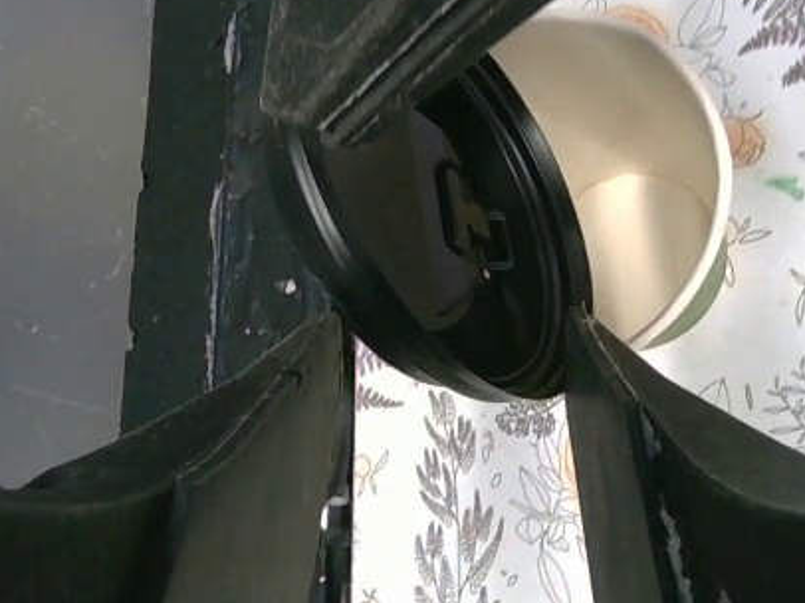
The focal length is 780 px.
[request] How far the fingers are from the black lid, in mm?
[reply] 20
